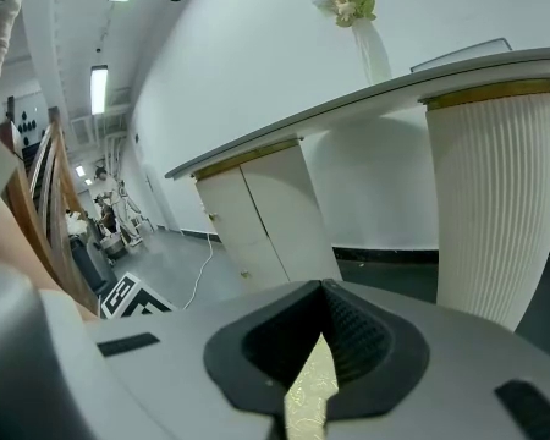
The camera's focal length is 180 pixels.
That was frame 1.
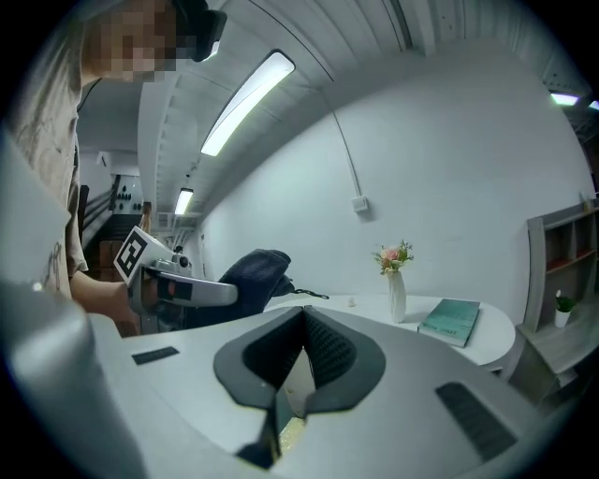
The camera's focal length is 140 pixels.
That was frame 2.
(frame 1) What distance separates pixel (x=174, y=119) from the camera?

163.7cm.

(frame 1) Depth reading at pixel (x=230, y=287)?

134.2cm.

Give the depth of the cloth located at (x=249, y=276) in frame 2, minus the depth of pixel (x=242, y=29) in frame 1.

-58.9cm.

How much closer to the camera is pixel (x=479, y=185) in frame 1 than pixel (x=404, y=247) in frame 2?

24.6cm.

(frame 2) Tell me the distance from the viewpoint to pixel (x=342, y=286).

94.3cm.

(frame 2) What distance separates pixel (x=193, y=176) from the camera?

195.0cm.

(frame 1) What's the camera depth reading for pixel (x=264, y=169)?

50.8cm.

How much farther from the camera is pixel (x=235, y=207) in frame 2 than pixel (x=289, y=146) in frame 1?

134.5cm.

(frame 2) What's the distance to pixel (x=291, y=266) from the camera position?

123.8cm.

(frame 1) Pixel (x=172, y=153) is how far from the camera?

194.9cm.

